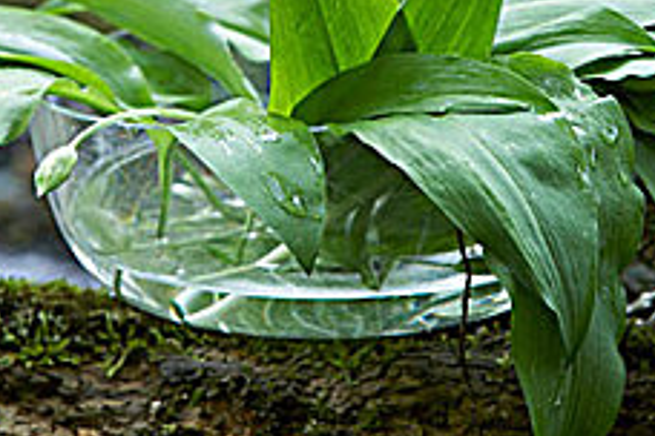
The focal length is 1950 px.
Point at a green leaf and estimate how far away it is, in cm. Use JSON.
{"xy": [538, 348], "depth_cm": 58.9}
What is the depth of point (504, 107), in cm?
61.0
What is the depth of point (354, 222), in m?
0.64
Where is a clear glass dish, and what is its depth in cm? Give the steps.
Position in the image: (245, 259)
Endpoints: (50, 196), (504, 305)
Size in the image = √((504 - 50)² + (305 - 196)²) = 467 px
True size ≈ 16.0 cm
Distance from the camera = focal length × true size / size in the image = 1950 × 16.0 / 467 = 66.8 cm
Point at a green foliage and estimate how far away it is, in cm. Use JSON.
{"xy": [455, 130], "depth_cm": 60.1}
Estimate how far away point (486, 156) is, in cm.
59.1
